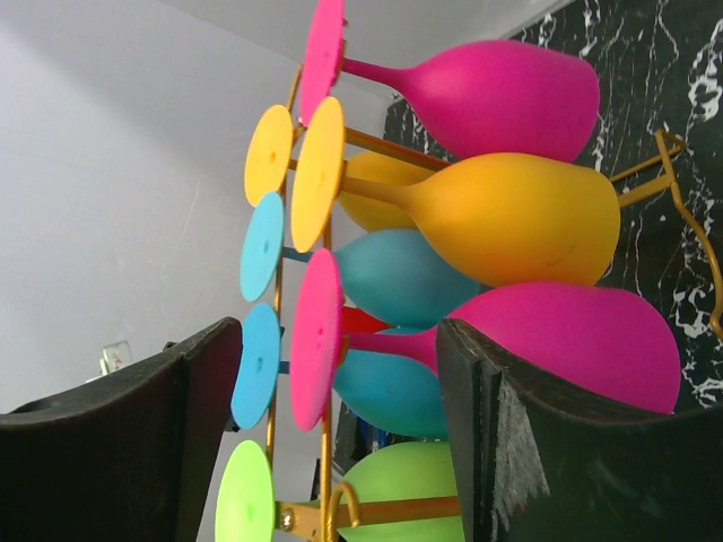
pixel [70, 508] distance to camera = 61 mm
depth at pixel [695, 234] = 375 mm
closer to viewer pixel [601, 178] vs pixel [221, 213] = pixel [601, 178]
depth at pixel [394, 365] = 294 mm
